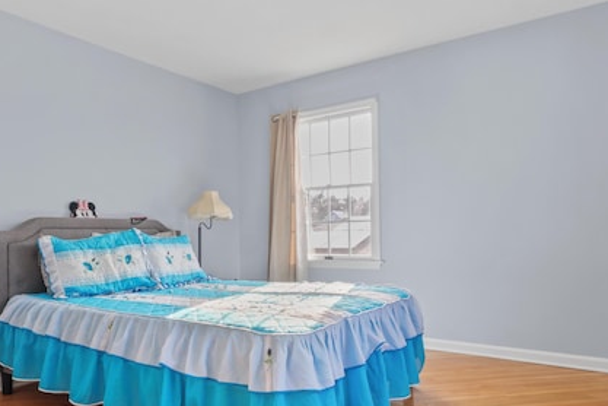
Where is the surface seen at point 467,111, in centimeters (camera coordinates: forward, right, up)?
(411, 131, 73)

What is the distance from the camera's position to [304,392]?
1.79 meters

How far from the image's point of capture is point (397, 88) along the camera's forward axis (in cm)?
440

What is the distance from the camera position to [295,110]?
4.87m

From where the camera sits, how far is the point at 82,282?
2.88 metres

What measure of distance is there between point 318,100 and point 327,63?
39 centimetres

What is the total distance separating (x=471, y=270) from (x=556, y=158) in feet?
3.41

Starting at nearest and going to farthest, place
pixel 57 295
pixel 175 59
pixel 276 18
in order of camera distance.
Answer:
pixel 57 295, pixel 276 18, pixel 175 59

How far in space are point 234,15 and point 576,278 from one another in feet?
10.2

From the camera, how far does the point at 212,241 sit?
16.0ft

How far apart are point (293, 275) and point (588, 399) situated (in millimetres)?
2532

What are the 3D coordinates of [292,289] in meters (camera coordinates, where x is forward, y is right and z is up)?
(3.02, -0.08, -0.56)

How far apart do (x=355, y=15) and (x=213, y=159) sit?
2.09 m

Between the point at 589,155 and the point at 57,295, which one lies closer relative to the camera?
the point at 57,295

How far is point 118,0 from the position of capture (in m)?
3.15

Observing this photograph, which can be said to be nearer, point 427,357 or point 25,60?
point 25,60

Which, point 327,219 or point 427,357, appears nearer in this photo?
point 427,357

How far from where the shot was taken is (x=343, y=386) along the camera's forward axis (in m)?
2.12

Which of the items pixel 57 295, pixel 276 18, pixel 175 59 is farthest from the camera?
pixel 175 59

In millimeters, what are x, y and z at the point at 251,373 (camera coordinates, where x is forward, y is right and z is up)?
(1790, -206, -660)

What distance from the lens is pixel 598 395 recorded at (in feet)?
9.93

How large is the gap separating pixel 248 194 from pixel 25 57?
253 cm

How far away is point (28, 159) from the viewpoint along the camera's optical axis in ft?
10.6
